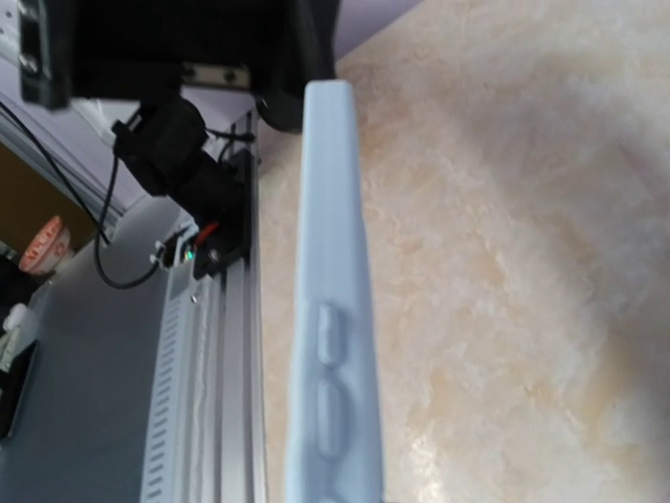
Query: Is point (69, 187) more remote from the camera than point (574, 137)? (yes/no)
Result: Yes.
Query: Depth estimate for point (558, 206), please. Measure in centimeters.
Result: Approximately 31.8 cm.
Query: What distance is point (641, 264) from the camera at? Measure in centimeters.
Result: Approximately 26.0 cm.
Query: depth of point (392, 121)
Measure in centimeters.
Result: Approximately 50.0 cm.
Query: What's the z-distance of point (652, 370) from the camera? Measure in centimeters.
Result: Approximately 22.5 cm.
